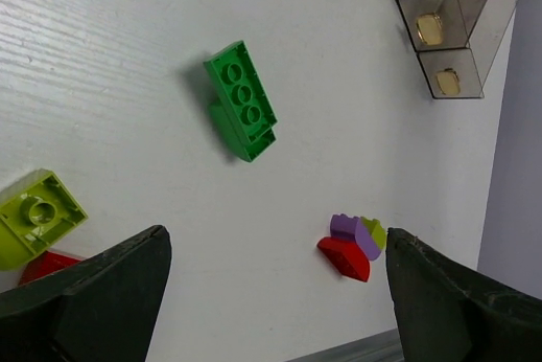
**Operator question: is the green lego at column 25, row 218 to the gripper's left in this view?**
yes

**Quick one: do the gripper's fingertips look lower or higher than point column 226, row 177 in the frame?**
The gripper's fingertips are lower in the frame.

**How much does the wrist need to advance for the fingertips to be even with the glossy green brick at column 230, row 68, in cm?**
Approx. 15.6 cm.

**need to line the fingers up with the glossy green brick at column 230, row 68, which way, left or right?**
Easy: left.

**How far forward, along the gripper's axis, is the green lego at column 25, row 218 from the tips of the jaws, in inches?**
I'd say 1.4 in.

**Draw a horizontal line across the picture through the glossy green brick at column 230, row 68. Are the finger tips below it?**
Yes.

